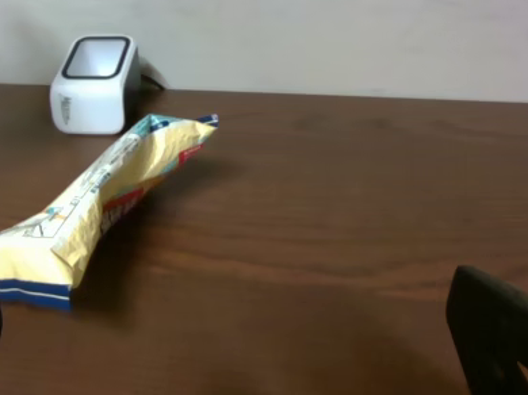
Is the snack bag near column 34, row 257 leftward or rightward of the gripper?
Left
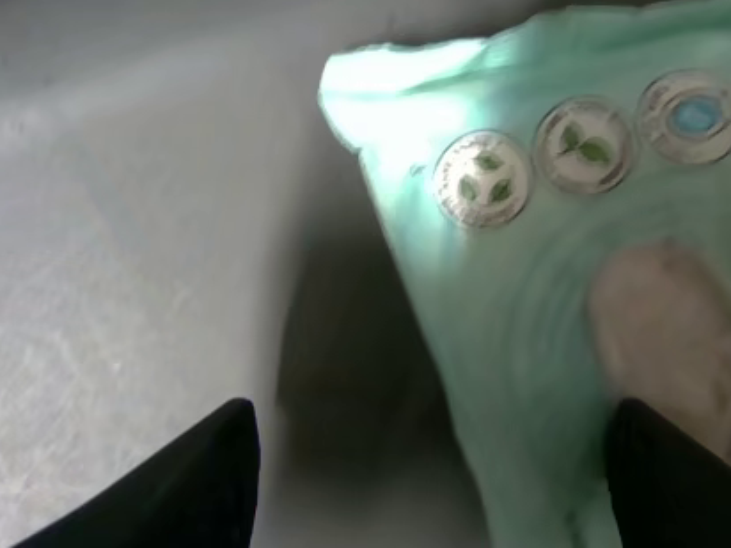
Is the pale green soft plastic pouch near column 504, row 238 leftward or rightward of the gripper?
Right
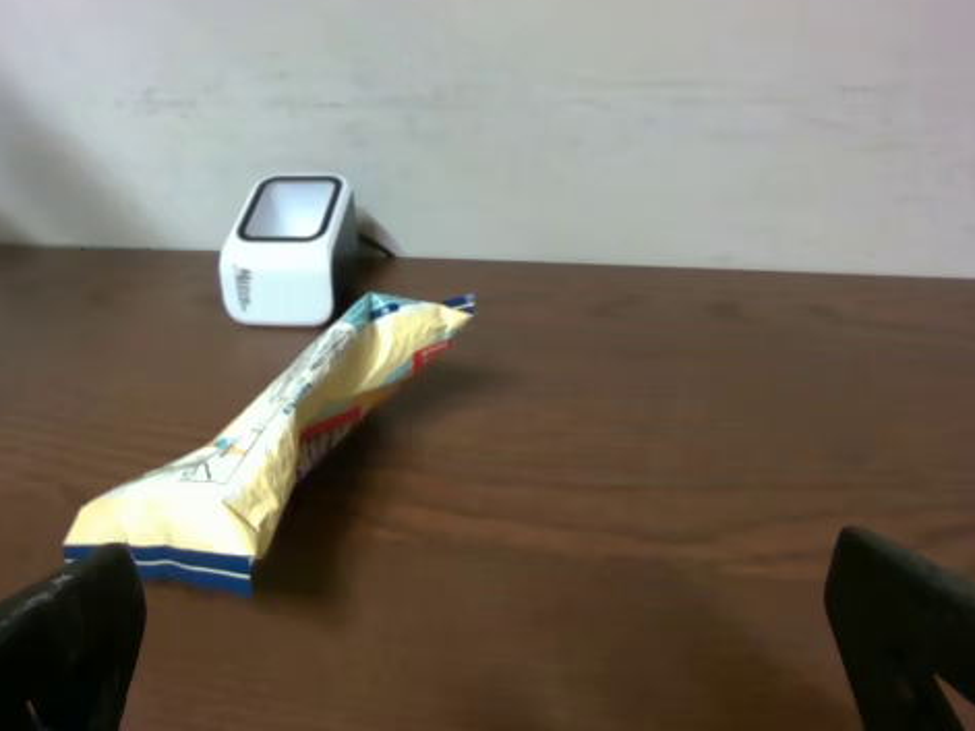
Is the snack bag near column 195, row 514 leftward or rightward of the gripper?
Left
